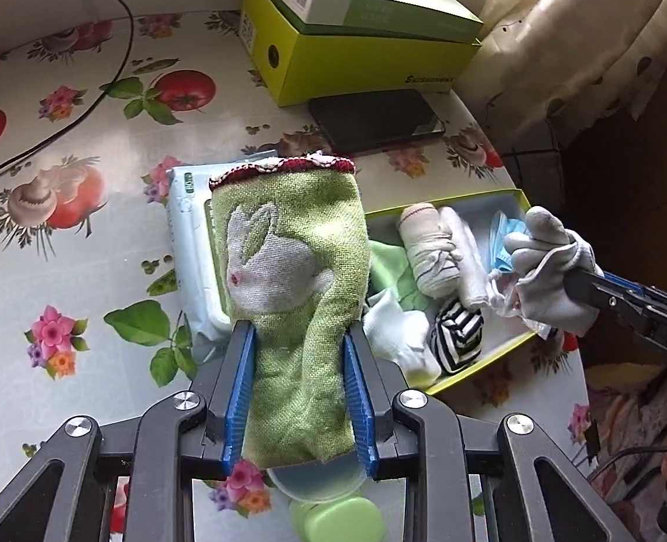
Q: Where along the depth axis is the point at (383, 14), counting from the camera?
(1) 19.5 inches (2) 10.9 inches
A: 2
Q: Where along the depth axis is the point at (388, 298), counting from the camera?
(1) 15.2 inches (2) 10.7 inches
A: 2
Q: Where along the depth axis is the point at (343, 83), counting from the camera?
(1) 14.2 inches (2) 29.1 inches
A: 1
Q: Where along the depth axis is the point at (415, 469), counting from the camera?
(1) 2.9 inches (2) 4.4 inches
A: 1
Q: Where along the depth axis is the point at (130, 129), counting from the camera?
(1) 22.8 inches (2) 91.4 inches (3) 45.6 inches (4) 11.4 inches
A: 4
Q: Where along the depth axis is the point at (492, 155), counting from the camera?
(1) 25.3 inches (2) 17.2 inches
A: 2
